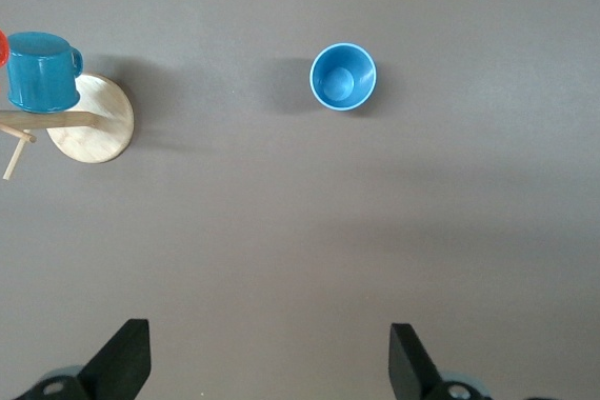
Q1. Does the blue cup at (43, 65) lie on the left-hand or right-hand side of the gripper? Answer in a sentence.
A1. To reach the blue cup at (43, 65), the hand has to go left.

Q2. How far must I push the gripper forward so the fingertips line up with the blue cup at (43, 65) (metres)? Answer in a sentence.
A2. In the pointing direction, the distance still to close between the jaws and the blue cup at (43, 65) is 0.292 meters.

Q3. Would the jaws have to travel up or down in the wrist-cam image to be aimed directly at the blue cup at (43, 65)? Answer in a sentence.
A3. In the wrist camera image, pointing straight at the blue cup at (43, 65) requires the gripper to move up.

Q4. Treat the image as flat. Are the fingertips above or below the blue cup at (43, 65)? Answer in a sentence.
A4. In the image, the fingertips are below the blue cup at (43, 65).

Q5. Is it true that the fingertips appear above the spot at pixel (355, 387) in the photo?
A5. Yes.

